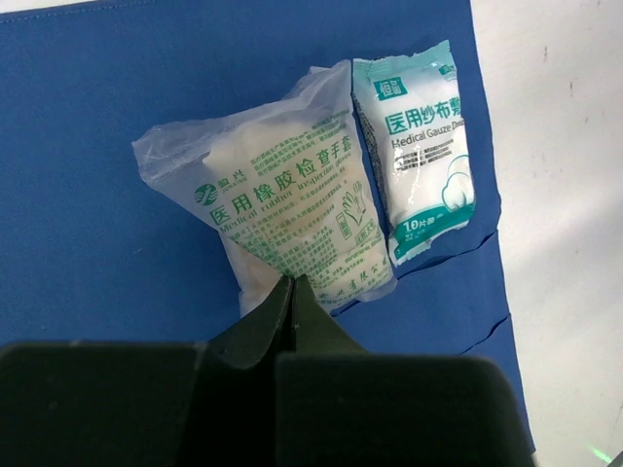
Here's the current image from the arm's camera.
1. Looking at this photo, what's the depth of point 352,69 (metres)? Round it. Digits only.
0.17
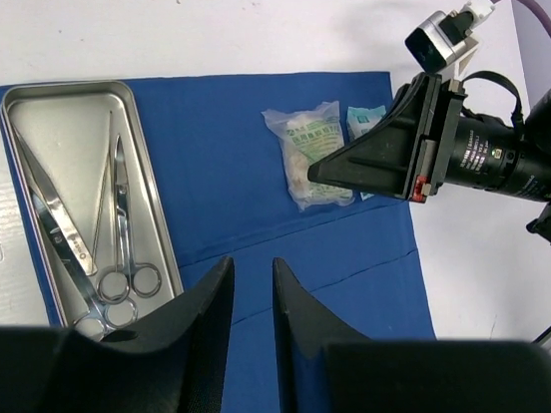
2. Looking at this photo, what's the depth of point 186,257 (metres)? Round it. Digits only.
0.34
